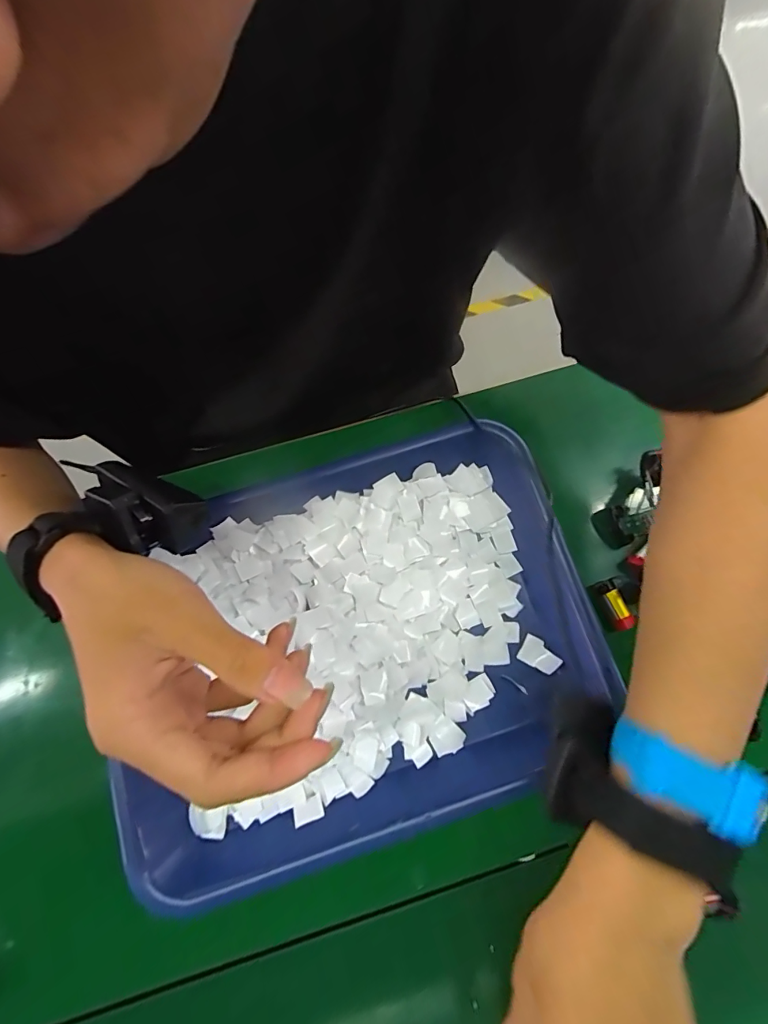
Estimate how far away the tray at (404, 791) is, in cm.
32.8
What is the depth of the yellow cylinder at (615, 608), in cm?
34.1
